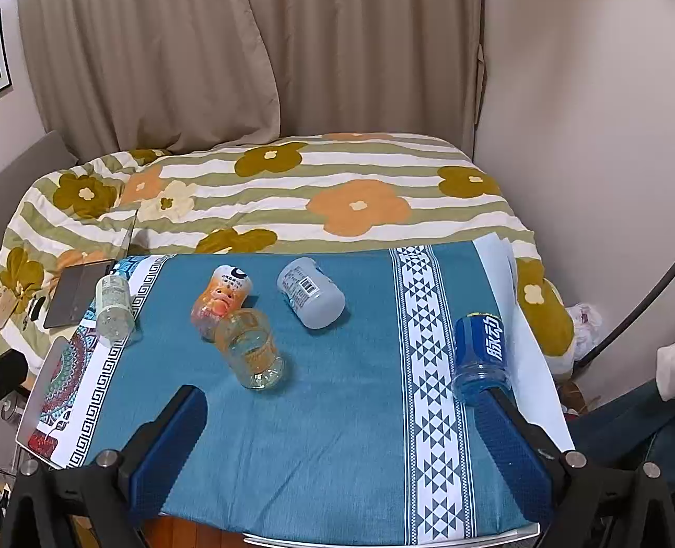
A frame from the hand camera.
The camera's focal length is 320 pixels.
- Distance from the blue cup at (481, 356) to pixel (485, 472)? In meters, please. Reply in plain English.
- Pixel (485, 472) and the blue cup at (481, 356) sit about 0.125 meters from each other.
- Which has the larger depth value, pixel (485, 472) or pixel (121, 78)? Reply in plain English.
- Seen from the camera, of pixel (485, 472) and pixel (121, 78) the further one is pixel (121, 78).
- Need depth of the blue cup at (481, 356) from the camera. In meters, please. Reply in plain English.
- The depth of the blue cup at (481, 356) is 0.295 meters.
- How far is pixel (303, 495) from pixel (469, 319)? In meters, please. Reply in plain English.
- Going straight from pixel (303, 495) to pixel (469, 319) covers 0.256 meters.
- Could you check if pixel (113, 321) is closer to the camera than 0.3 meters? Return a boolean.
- False
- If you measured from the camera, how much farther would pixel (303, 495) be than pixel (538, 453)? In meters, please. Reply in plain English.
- The depth of pixel (303, 495) exceeds that of pixel (538, 453) by 0.192 meters.
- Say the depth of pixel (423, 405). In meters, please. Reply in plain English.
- The image puts pixel (423, 405) at a depth of 0.322 meters.
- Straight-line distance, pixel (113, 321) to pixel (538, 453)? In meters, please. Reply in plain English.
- In the real scene, pixel (113, 321) and pixel (538, 453) are separated by 0.479 meters, point to point.
